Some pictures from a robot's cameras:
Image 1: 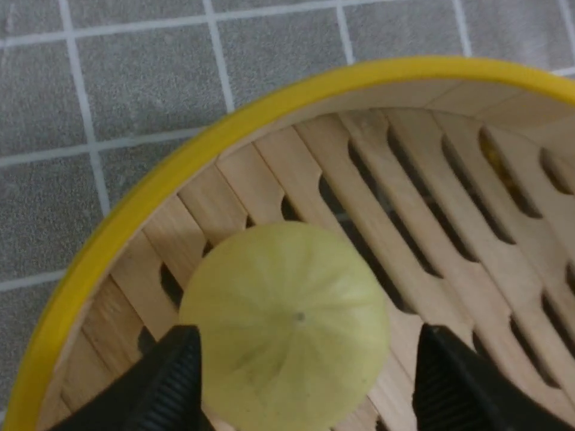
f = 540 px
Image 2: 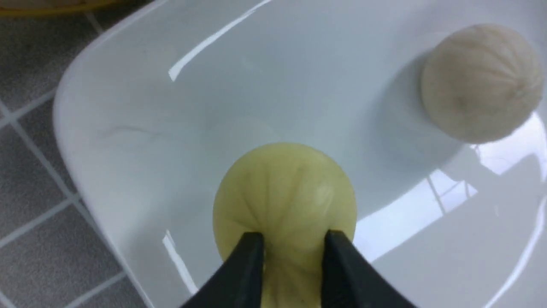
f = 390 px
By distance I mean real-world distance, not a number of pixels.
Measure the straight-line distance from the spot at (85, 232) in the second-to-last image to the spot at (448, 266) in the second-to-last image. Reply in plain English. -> About 12.6 centimetres.
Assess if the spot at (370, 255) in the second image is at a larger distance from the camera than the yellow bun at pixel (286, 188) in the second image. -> yes
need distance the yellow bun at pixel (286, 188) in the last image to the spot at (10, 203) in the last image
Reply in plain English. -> Straight line: 13.0 centimetres.
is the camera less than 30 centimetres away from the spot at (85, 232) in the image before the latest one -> yes
